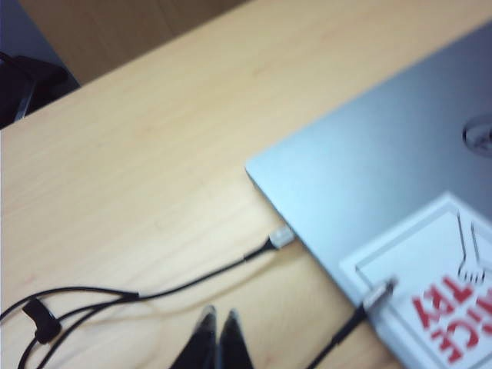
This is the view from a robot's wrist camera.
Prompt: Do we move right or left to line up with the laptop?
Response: right

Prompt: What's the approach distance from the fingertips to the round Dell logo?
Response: 190 millimetres

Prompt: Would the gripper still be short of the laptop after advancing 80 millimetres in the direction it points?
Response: yes

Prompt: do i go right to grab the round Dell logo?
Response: yes

